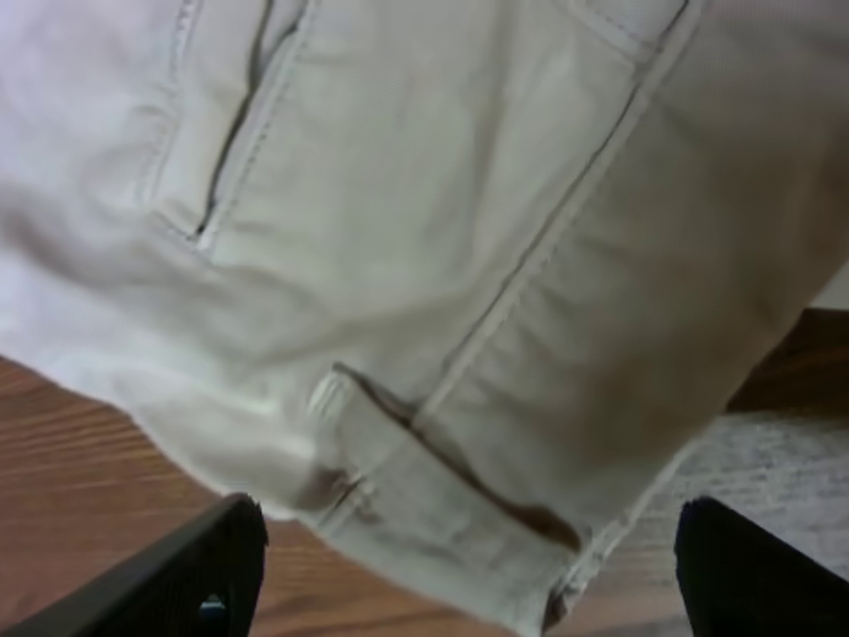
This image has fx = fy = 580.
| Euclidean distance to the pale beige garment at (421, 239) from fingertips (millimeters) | 48 |
